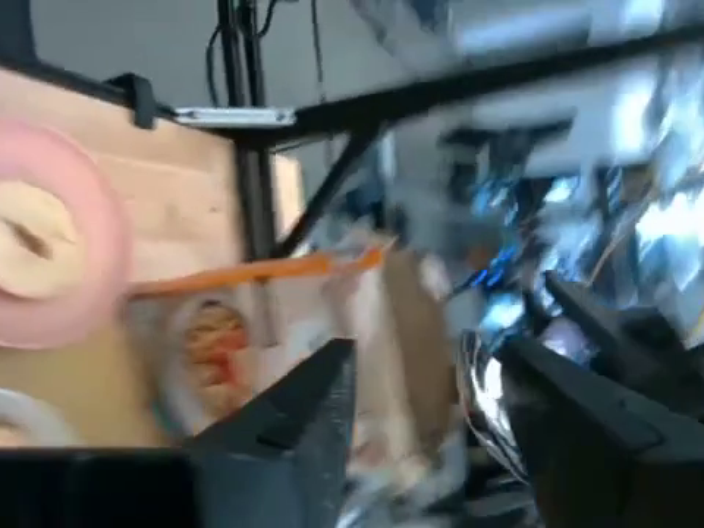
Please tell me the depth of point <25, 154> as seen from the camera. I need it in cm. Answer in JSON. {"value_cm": 44.5}
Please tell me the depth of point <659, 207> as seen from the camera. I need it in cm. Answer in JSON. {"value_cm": 325.5}
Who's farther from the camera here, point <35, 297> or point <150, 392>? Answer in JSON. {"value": "point <150, 392>"}
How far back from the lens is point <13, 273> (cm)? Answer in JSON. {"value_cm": 40.2}
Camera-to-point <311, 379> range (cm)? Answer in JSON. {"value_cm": 8.1}
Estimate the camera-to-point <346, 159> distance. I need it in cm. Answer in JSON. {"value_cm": 64.8}
